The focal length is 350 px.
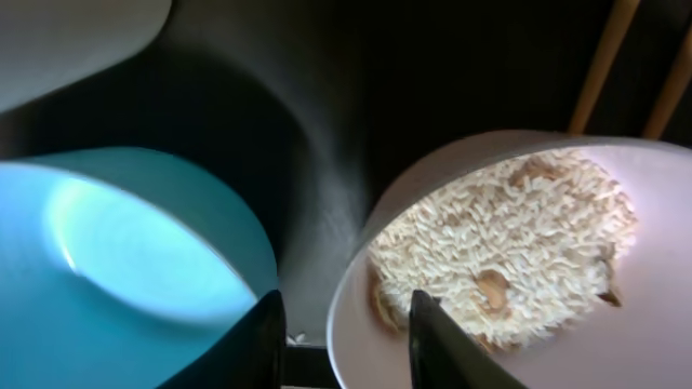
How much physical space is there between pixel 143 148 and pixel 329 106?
71 mm

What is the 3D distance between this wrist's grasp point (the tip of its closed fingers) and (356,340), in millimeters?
23

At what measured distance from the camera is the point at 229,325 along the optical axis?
0.524 ft

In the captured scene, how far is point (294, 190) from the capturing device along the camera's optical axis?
134 millimetres

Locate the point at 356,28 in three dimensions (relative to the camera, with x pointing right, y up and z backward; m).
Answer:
(0.004, 0.051, -0.109)

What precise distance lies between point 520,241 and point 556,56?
0.06 m

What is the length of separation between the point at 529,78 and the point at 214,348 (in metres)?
0.12

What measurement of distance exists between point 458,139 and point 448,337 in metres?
0.07

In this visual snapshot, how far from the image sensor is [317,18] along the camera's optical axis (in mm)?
108

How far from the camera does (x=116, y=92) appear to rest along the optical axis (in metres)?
0.12

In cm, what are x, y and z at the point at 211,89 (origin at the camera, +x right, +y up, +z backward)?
(-4.5, 3.5, -11.9)

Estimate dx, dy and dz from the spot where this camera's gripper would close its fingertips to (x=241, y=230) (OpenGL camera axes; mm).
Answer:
(-34, 22, -25)

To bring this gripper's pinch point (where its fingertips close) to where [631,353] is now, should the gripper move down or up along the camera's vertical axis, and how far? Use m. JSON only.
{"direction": "down", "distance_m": 0.020}

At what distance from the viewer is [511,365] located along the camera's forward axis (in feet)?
0.46

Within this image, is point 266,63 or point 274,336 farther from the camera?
point 266,63

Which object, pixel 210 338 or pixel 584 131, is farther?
pixel 210 338

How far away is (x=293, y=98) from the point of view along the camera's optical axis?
119 millimetres

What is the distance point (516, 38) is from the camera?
0.11 meters

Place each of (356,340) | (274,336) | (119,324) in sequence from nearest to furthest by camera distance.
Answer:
(274,336)
(356,340)
(119,324)

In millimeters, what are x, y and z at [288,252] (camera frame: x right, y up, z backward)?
(-23, -25, -146)

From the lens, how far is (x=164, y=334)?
0.16 metres

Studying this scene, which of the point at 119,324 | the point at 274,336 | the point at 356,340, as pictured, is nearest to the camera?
the point at 274,336

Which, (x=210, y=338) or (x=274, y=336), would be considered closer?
(x=274, y=336)

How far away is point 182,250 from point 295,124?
0.241 feet

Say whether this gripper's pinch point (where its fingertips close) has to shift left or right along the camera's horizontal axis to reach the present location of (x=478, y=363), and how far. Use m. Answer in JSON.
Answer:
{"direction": "right", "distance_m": 0.023}

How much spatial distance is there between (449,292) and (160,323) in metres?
0.13

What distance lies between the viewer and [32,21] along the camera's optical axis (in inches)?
4.40
